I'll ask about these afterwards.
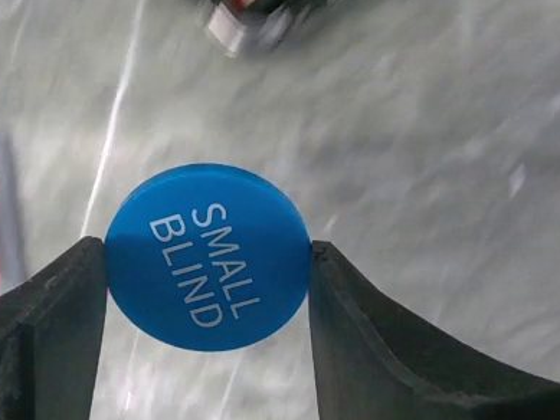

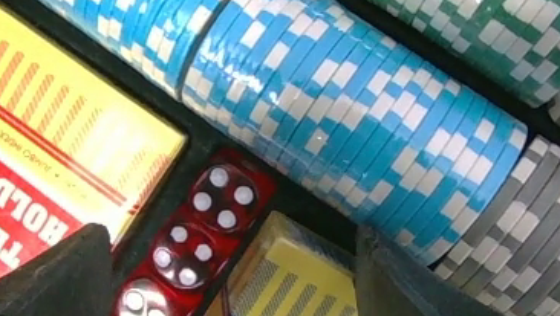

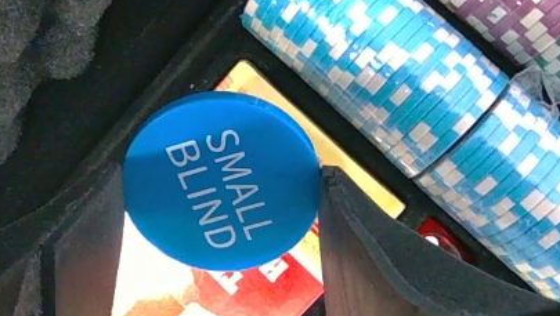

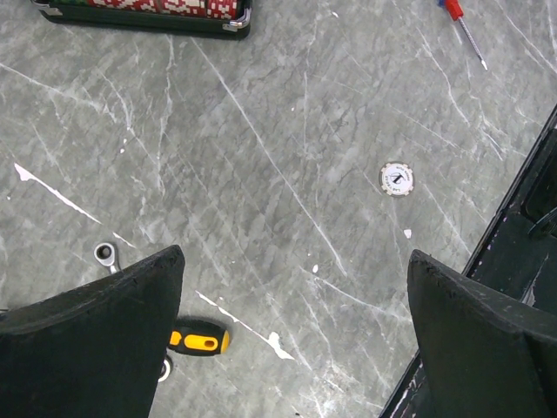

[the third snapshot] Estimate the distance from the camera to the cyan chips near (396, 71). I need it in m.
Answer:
Approximately 0.157 m
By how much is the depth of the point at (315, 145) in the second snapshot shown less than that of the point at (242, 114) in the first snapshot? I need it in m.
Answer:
0.099 m
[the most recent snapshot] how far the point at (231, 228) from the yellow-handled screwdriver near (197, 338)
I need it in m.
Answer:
Approximately 0.108 m
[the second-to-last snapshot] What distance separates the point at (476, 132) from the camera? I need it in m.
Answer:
Approximately 0.157 m
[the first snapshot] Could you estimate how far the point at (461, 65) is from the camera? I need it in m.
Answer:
Approximately 0.237 m
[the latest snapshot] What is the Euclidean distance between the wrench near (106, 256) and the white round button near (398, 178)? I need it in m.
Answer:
Approximately 0.303 m
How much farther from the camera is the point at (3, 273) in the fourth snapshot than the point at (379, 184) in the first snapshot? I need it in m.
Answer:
0.122 m
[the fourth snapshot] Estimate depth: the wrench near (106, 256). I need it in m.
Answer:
Approximately 0.370 m
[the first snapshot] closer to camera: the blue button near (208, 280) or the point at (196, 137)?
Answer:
The blue button near (208, 280)
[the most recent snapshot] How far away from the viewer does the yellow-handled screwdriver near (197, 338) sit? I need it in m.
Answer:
Approximately 0.335 m
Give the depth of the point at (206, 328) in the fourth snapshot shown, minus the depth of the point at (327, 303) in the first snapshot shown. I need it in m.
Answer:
0.229 m
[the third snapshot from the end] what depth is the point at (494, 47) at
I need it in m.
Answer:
Approximately 0.138 m
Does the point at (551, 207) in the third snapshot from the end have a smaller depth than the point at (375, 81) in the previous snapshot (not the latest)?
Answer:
Yes
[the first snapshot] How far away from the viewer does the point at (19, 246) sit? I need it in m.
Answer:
Approximately 0.247 m
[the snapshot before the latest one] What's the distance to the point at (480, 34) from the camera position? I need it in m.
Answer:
Approximately 0.172 m
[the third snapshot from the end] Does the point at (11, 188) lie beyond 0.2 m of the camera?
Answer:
No
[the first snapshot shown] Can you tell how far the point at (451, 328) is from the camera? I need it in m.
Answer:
Approximately 0.250 m
